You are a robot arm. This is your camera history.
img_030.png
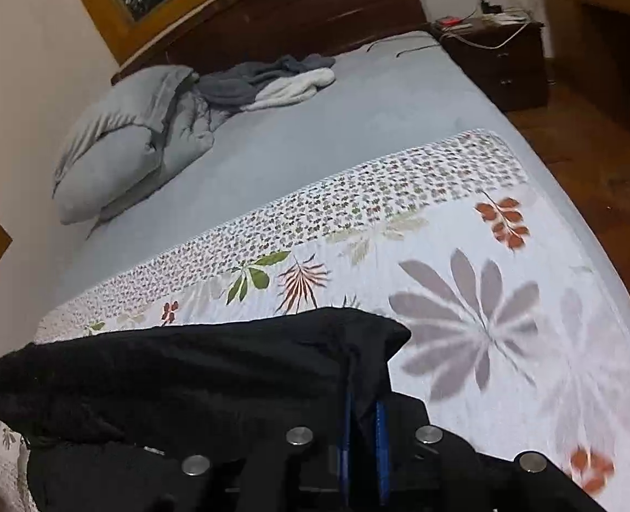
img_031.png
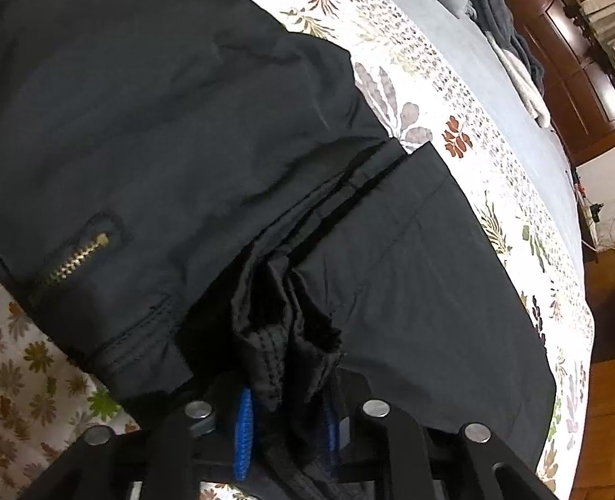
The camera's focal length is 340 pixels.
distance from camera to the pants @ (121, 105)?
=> Around 0.11 meters.
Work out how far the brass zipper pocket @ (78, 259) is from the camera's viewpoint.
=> About 0.09 meters.
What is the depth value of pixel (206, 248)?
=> The depth is 0.13 meters.
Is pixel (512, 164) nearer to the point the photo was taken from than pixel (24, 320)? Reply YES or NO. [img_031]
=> NO
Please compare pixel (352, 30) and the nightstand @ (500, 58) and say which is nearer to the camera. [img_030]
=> I'd say the nightstand @ (500, 58).
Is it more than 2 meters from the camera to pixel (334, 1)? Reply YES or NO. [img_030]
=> NO
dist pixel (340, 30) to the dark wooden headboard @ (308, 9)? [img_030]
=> Somewhere around 0.21 meters.
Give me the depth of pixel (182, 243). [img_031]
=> The depth is 0.12 meters.
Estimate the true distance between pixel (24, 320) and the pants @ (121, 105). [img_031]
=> I get 0.10 meters.
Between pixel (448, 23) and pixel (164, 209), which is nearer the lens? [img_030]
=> Should be pixel (164, 209).
